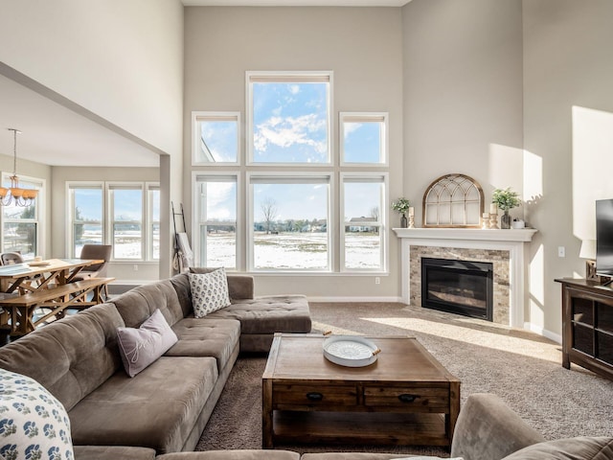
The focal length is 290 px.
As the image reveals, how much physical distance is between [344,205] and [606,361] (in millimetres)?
3548

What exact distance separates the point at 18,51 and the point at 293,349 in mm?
2761

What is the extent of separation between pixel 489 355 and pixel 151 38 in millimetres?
5518

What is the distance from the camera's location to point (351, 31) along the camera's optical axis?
4.94m

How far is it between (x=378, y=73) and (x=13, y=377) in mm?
5528

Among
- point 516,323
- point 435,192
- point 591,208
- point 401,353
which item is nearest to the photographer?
point 401,353

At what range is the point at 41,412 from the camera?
90 cm

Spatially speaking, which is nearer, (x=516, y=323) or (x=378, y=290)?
(x=516, y=323)

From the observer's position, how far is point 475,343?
3.30m

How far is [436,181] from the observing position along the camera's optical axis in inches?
181

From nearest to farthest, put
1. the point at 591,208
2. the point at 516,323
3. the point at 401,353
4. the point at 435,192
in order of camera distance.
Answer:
1. the point at 401,353
2. the point at 591,208
3. the point at 516,323
4. the point at 435,192

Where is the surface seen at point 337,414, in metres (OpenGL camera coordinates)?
(0.21, -1.24, -1.95)

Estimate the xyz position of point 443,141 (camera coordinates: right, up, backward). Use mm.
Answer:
(2168, 1397, -4570)

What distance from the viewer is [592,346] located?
8.34 ft

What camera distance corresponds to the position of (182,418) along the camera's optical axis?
1432 mm

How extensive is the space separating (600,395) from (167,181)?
5393 millimetres

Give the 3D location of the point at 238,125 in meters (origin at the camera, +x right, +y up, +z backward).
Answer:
(-1.16, 1.81, -5.00)

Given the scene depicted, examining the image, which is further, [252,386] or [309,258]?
[309,258]

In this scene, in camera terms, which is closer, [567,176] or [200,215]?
[567,176]

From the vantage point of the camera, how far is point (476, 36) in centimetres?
425

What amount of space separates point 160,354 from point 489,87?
5129 mm

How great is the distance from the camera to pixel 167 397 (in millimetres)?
1534

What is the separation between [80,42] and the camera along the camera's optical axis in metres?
2.49
